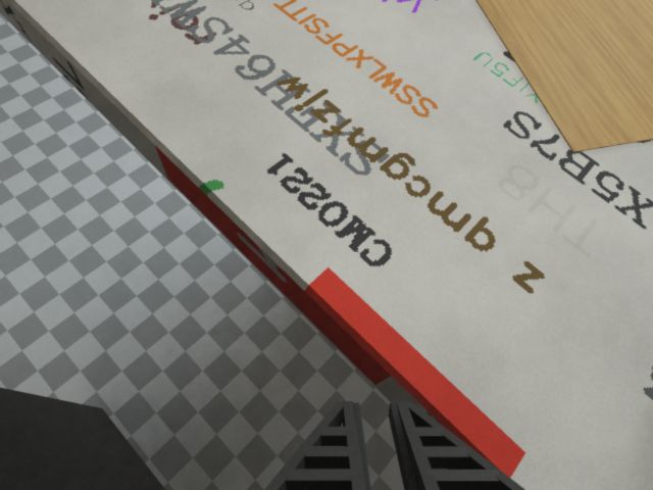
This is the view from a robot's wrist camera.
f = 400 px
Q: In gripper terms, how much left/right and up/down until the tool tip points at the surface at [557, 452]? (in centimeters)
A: Right 5.8 cm / down 2.5 cm
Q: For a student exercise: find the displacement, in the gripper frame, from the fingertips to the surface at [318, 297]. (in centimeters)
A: Left 1.4 cm / up 1.3 cm / forward 3.8 cm
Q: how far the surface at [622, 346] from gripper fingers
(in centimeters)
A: 9.8 cm
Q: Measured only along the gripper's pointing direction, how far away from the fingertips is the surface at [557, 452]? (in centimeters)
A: 0.8 cm
